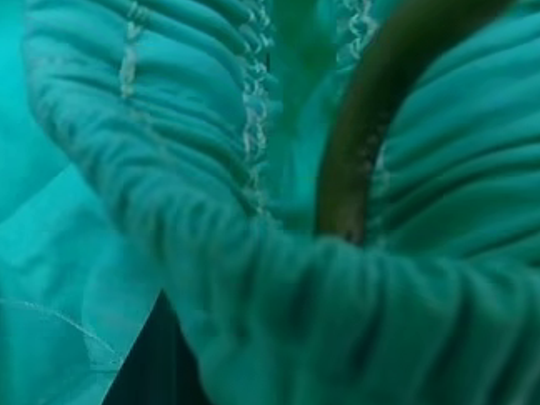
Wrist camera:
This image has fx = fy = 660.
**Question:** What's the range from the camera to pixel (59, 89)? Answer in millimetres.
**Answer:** 63mm

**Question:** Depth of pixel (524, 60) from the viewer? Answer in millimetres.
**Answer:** 69mm

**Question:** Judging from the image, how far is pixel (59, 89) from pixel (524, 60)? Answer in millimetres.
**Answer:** 46mm

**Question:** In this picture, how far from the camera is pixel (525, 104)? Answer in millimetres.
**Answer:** 69mm

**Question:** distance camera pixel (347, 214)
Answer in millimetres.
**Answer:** 72mm

